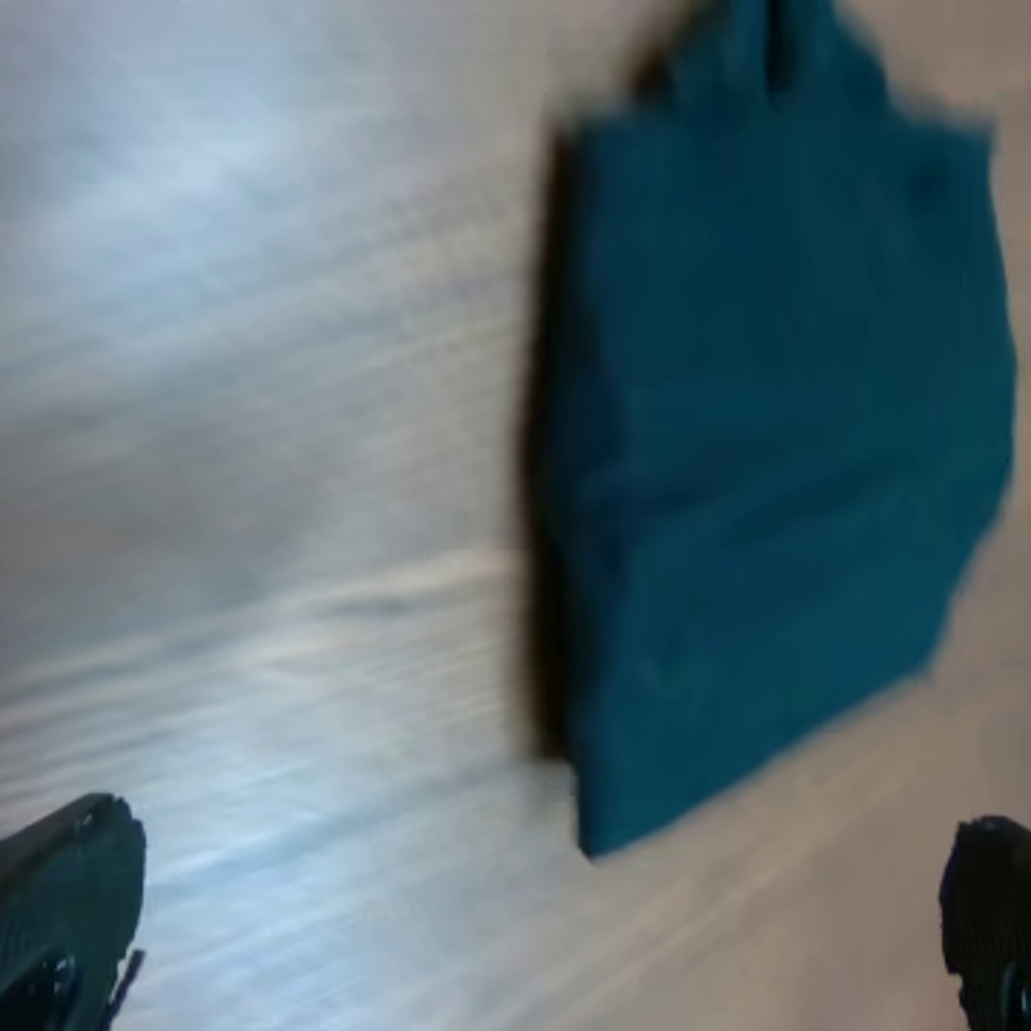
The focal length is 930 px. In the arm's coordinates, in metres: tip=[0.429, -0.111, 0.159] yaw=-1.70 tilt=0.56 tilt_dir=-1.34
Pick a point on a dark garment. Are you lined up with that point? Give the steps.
Dark garment: at (780, 370)
Going straight down, the gripper lands at: (209, 492)
Gap right in the image ≈ 0.156 m
Gap up in the image ≈ 0.028 m
Image right, in the arm's axes = (cos(yaw), sin(yaw)) = (cos(-1.70), sin(-1.70)) = (-0.129, -0.992)
Image up, in the arm's axes = (-sin(yaw), cos(yaw)) = (0.992, -0.129)
Move = gap right × image right + gap up × image up = 0.156 × (-0.129, -0.992) + 0.028 × (0.992, -0.129) = (0.008, -0.158) m
New position = tip + move = (0.429, -0.111) + (0.008, -0.158) = (0.437, -0.269) m
Length of the move = √(0.008² + (-0.158)²) = 0.158 m
Lined up (within 0.02 m)? 0.158 ≥ 0.02, so no
